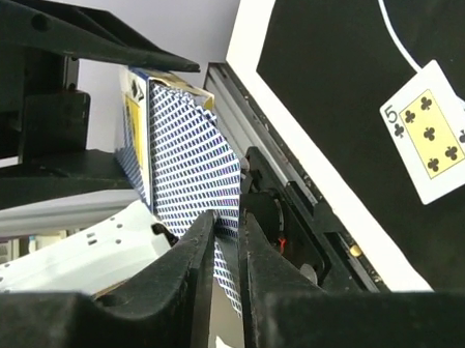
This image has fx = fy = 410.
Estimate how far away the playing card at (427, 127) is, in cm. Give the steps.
Real size: about 8.7 cm
Opposite edges: (405, 85), (460, 186)
Size in pixels = sqrt((460 - 405)^2 + (186 - 85)^2) = 115 px
Depth = focal length * real size / size in pixels = 410 * 8.7 / 115 = 31.0 cm
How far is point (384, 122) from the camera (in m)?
0.334
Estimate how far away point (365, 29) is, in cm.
34.7
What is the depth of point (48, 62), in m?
0.239
